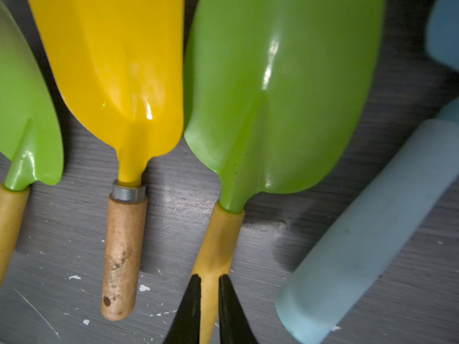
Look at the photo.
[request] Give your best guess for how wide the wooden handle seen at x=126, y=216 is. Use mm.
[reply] 20
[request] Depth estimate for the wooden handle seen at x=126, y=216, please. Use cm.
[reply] 10.6
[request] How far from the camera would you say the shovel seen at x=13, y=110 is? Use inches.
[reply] 4.8
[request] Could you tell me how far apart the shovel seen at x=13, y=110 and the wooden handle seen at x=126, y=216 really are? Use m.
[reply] 0.099
